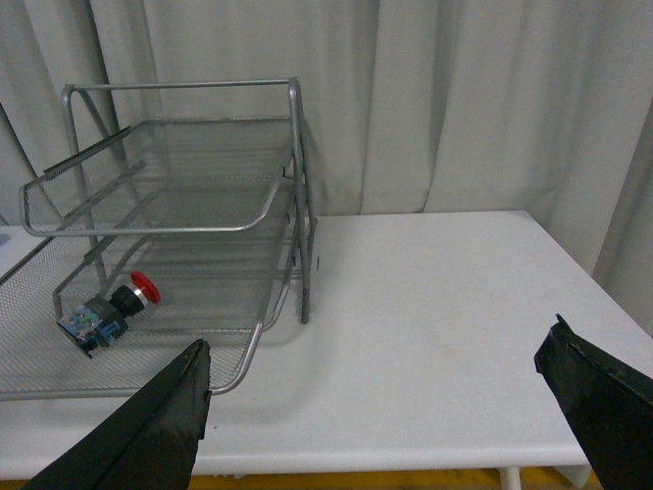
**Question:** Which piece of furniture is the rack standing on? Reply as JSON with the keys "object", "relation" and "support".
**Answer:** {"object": "rack", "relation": "on", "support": "white table"}

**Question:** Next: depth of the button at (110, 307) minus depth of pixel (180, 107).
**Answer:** About -275 millimetres

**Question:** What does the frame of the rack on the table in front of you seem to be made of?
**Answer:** Silver-grey metal

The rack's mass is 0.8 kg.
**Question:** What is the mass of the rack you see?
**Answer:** The rack's mass is 0.8 kg.

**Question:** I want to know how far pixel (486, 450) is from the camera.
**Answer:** About 350 millimetres

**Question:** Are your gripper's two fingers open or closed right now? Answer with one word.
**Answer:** Open

